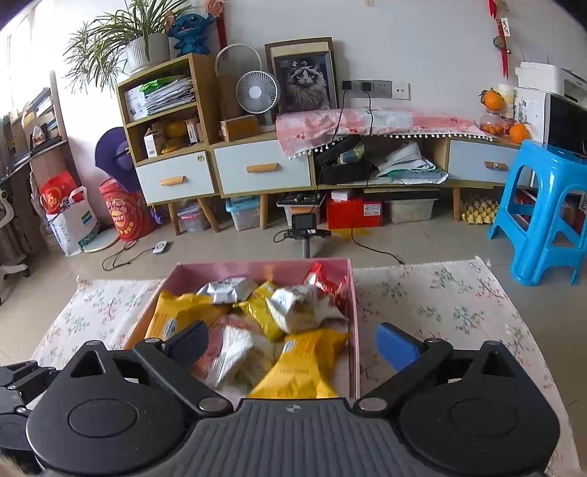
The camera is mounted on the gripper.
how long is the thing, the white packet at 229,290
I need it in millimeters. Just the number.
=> 74
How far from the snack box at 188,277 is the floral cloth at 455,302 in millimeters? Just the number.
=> 377
